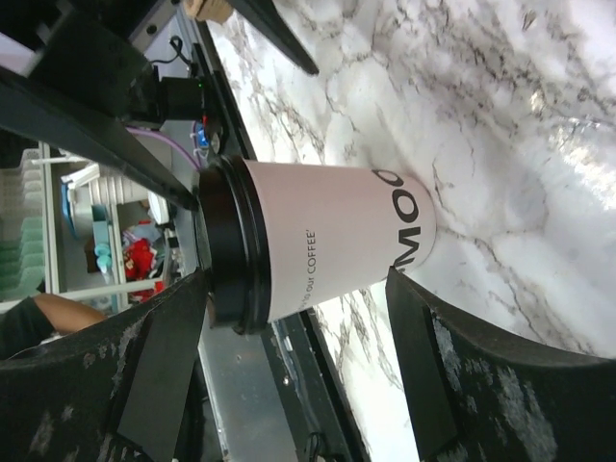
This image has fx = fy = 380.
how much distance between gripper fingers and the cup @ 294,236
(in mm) About 23 millimeters from the cup @ 294,236.
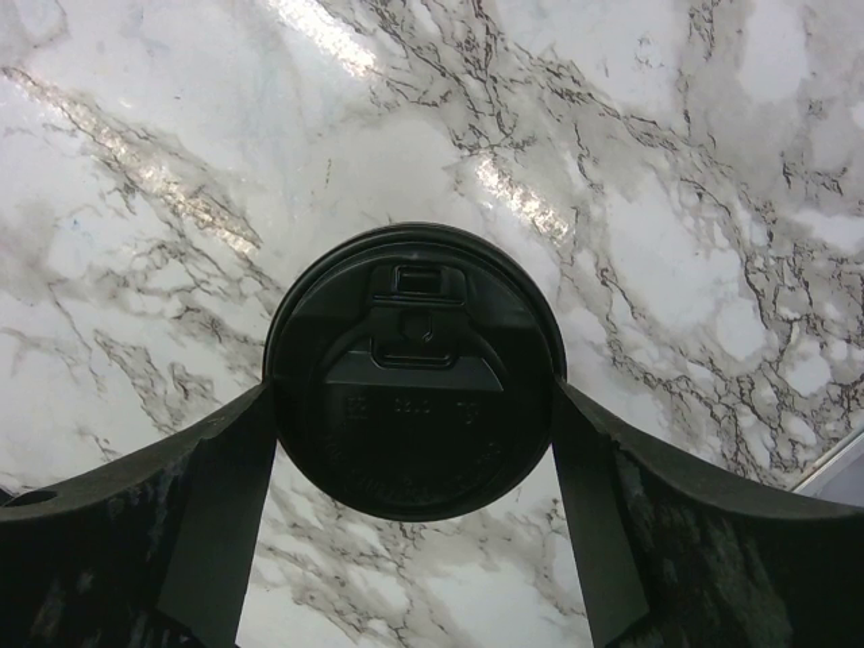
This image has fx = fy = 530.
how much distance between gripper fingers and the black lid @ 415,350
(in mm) About 15 millimeters from the black lid @ 415,350.
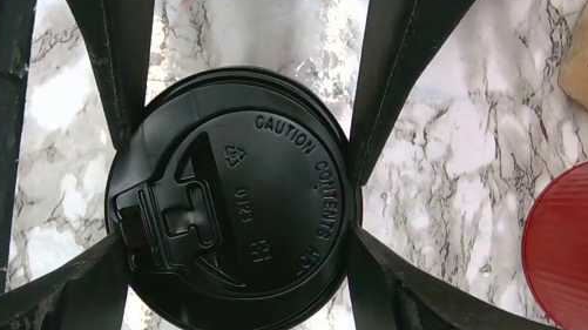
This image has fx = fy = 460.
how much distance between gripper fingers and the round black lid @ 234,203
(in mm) About 14 millimeters from the round black lid @ 234,203.
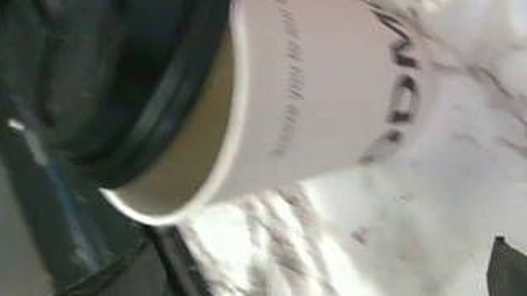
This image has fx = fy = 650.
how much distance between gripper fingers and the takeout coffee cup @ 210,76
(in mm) About 55 millimeters from the takeout coffee cup @ 210,76.
